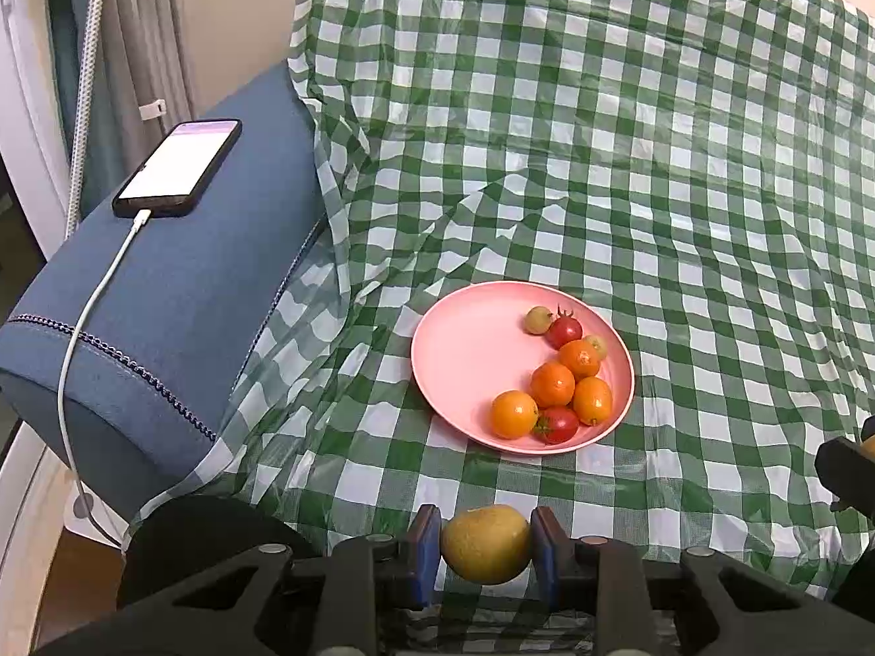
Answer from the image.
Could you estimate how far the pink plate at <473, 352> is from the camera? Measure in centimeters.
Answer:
44.7 centimeters
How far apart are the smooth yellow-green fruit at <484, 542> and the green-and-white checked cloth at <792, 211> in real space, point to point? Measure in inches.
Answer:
30.0 inches
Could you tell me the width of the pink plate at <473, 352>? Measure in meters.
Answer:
0.197 meters
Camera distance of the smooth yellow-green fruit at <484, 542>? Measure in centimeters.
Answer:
12.7 centimeters
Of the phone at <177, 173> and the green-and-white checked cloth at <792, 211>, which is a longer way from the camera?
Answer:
the green-and-white checked cloth
